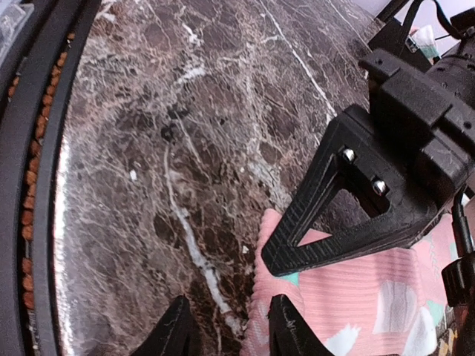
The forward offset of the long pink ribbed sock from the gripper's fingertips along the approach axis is 29 mm.
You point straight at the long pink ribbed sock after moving 100 mm right and 53 mm down.
